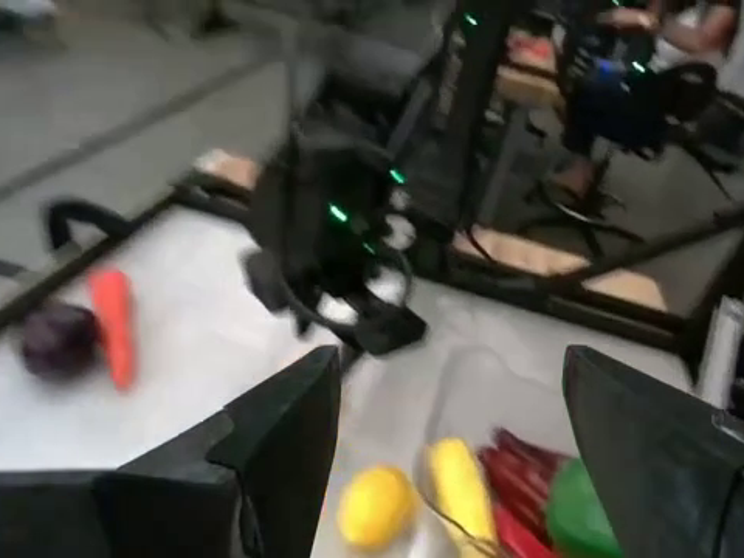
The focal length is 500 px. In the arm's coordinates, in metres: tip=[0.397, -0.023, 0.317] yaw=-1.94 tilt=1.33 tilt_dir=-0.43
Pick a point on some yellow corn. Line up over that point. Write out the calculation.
Yellow corn: at (461, 498)
Going straight down, the gripper lands: below the picture
Error right in the picture ≈ 0.099 m
Error up in the picture ≈ 0.156 m
Picture right, in the arm's axes = (cos(yaw), sin(yaw)) = (cos(-1.94), sin(-1.94)) = (-0.361, -0.933)
Picture up, in the arm's axes = (-sin(yaw), cos(yaw)) = (0.933, -0.361)
Move = error right × picture right + error up × picture up = 0.099 × (-0.361, -0.933) + 0.156 × (0.933, -0.361) = (0.110, -0.149) m
Target = tip + move = (0.397, -0.023) + (0.110, -0.149) = (0.507, -0.172) m
Length of the move = √(0.110² + (-0.149)²) = 0.185 m
Lined up before moving (within 0.02 m)? 0.185 ≥ 0.02, so no
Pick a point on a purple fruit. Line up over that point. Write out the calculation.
Purple fruit: at (58, 335)
Going straight down, the gripper lands: below the picture
Error right in the picture ≈ -0.258 m
Error up in the picture ≈ 0.250 m
Picture right, in the arm's axes = (cos(yaw), sin(yaw)) = (cos(-1.94), sin(-1.94)) = (-0.361, -0.933)
Picture up, in the arm's axes = (-sin(yaw), cos(yaw)) = (0.933, -0.361)
Move = error right × picture right + error up × picture up = -0.258 × (-0.361, -0.933) + 0.250 × (0.933, -0.361) = (0.326, 0.150) m
Target = tip + move = (0.397, -0.023) + (0.326, 0.150) = (0.723, 0.127) m
Length of the move = √(0.326² + 0.150²) = 0.359 m
Lined up before moving (within 0.02 m)? 0.359 ≥ 0.02, so no
